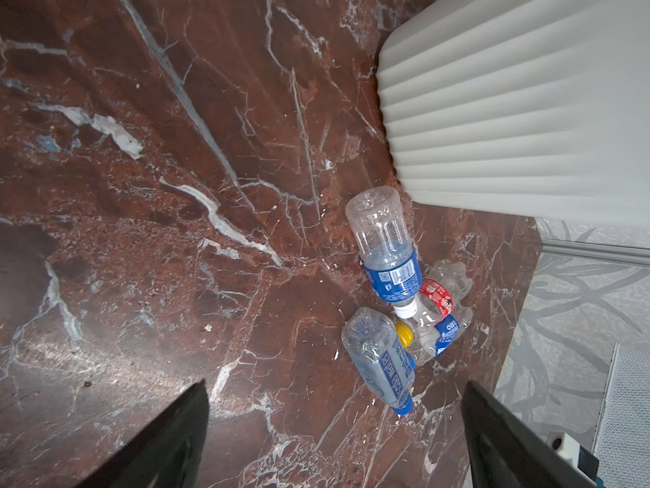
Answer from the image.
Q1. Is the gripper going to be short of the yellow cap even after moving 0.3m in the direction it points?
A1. No.

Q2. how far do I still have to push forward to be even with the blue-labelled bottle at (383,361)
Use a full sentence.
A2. Counting only the direction the gripper points, the blue-labelled bottle at (383,361) is ahead of the jaw tips by 0.162m.

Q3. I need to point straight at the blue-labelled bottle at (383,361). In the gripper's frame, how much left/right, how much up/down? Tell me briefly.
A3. It's 0.059m right and 0.167m down.

